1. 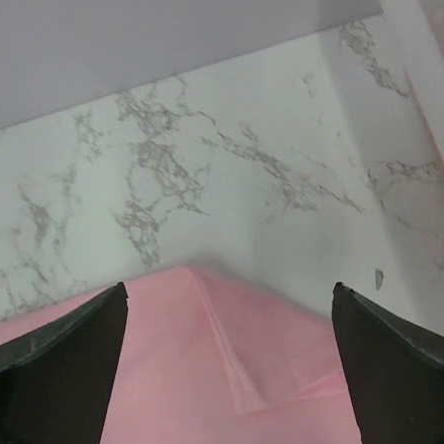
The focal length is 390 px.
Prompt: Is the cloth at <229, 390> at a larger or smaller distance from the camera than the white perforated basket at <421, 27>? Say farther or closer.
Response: farther

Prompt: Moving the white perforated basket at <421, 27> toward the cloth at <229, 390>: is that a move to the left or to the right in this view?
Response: left

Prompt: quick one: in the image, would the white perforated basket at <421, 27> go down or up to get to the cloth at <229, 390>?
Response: down

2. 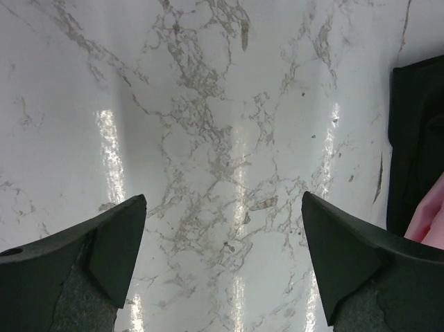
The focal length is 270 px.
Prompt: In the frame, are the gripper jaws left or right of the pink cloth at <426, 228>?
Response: left

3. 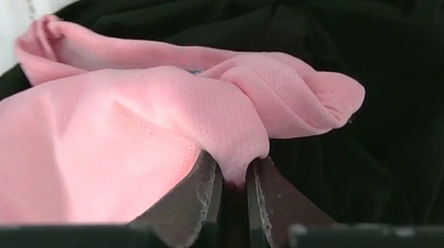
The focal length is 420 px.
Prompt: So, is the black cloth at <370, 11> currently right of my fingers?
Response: yes

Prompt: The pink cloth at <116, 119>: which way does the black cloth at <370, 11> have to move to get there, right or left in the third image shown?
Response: left

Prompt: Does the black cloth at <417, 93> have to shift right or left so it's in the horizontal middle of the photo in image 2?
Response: left

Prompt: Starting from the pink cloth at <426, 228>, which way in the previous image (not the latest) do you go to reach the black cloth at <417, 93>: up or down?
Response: up

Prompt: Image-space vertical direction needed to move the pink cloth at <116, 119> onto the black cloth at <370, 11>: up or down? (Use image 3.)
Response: up

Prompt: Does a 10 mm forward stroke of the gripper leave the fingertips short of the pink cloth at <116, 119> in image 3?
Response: yes

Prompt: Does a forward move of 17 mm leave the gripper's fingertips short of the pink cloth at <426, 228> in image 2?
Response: yes

